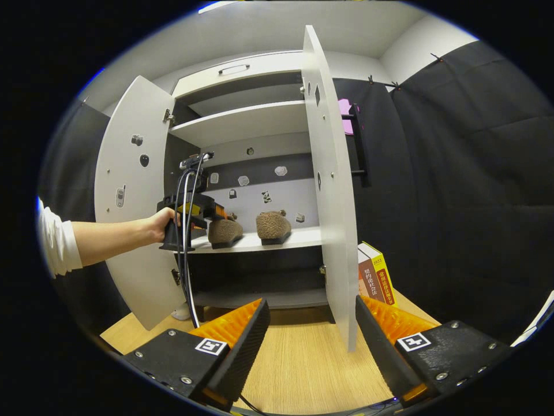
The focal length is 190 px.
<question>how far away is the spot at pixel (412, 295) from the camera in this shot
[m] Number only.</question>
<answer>0.713</answer>
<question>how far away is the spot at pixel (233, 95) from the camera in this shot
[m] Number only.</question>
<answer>0.577</answer>
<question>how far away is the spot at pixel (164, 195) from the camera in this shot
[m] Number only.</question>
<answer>0.519</answer>
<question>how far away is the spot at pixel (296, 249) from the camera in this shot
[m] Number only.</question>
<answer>0.710</answer>
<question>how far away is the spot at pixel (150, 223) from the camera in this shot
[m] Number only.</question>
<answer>0.308</answer>
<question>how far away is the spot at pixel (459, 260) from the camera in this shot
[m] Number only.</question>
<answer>0.469</answer>
